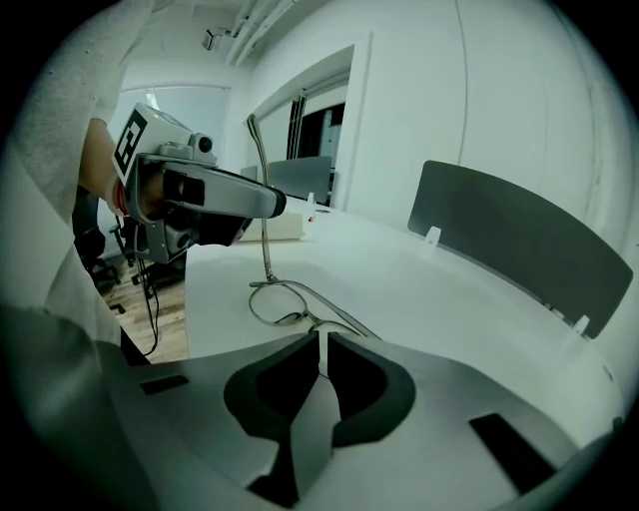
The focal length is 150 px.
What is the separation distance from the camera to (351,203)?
0.762 m

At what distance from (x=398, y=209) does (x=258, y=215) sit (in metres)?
0.638

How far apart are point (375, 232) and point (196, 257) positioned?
46.6 cm

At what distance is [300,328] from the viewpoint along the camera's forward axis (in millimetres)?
127

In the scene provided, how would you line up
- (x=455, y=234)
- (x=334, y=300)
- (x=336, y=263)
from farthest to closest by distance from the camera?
(x=455, y=234) > (x=336, y=263) > (x=334, y=300)

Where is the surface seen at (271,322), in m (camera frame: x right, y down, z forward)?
(-0.047, 0.060, 0.129)

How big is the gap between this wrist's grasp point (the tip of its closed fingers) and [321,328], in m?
0.027

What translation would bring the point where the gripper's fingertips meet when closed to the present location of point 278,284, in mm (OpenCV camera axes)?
(-46, -20, 71)

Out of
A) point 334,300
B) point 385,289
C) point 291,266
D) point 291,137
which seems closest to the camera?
point 334,300

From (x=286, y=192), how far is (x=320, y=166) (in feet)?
1.352

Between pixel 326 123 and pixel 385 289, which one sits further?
pixel 326 123

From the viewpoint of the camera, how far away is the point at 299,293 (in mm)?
169

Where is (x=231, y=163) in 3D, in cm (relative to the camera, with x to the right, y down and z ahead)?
(-141.2, -148.3, 191.6)

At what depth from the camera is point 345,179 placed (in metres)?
0.724

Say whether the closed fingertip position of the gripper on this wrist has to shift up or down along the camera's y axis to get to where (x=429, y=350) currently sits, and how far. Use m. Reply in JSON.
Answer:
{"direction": "down", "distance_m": 0.038}

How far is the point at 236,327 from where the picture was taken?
116 millimetres

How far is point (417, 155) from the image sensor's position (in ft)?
1.527

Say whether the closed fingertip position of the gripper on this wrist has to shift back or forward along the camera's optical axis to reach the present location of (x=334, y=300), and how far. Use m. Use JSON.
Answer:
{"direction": "forward", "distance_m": 0.060}

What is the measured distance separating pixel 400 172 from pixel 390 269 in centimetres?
52.0

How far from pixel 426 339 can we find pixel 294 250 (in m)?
0.238

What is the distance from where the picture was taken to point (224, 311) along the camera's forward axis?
0.422ft

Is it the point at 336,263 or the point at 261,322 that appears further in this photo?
the point at 336,263

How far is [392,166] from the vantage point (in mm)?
554

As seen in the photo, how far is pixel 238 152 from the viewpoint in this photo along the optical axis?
1.895m

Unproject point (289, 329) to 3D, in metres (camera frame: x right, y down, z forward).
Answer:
(-0.029, 0.064, 0.125)

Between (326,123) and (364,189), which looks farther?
(326,123)

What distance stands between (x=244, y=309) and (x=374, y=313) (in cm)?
13.8
